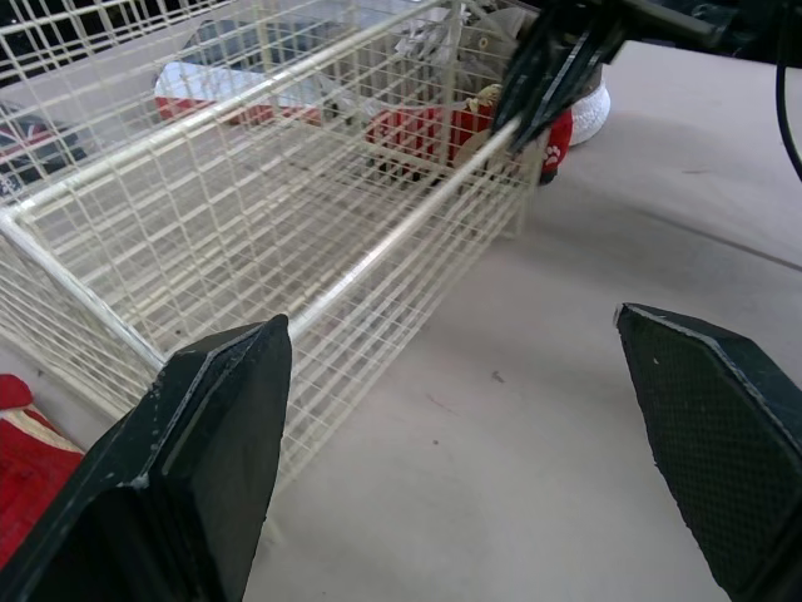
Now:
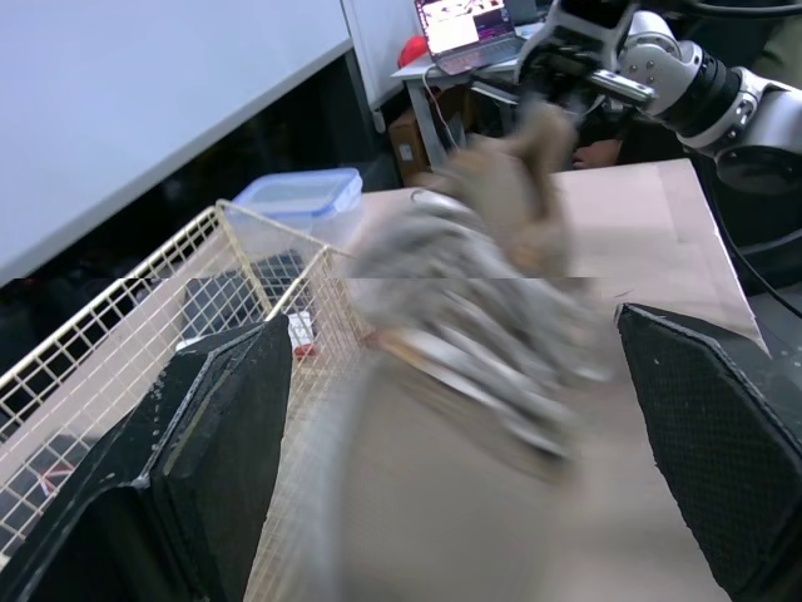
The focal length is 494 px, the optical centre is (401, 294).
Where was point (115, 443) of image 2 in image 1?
on the gripper
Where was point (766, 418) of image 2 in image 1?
on the gripper
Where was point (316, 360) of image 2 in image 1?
[301, 108]
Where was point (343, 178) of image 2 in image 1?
out of view
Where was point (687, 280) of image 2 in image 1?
[764, 174]
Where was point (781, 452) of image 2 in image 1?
on the gripper
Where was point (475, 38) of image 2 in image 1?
out of view
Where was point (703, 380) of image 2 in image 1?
on the gripper
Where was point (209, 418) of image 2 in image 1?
on the gripper
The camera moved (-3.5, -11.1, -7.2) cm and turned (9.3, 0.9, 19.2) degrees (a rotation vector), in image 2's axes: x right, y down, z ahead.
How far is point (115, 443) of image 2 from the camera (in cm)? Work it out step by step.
Match in image 1: it moves with the camera, so can't triangulate
Depth by eye: about 6.0 cm
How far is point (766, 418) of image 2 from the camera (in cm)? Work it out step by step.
Match in image 1: it moves with the camera, so can't triangulate
Depth by eye: about 6.1 cm
